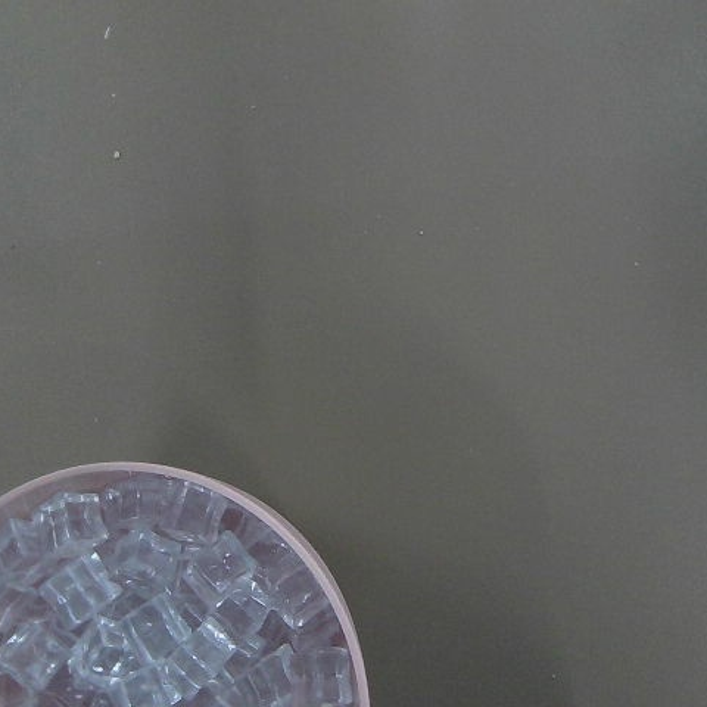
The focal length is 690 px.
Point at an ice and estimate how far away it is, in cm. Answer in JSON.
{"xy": [81, 588], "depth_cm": 30.4}
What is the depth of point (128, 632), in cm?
30.4
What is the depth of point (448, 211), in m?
0.37
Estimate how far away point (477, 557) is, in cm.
35.4
